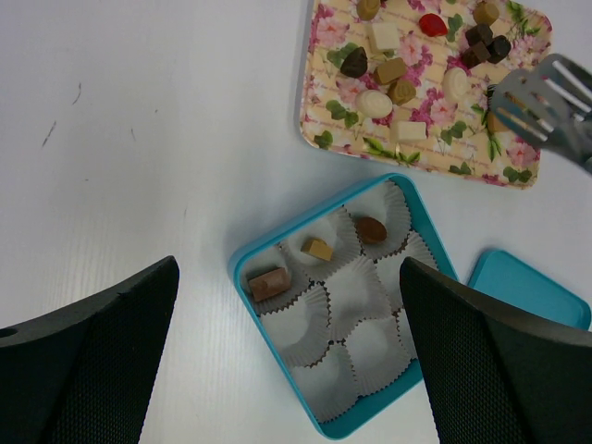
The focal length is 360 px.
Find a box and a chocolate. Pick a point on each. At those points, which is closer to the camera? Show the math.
Box: pixel (324, 429), depth ≈ 32.0 cm
Chocolate: pixel (389, 70), depth ≈ 36.1 cm
Compare the depths: 32.0 < 36.1
Answer: box
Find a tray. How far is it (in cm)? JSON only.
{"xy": [319, 139], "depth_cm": 36.0}
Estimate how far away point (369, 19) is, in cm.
37.3
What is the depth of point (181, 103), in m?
0.326
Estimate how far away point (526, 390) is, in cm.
7.1
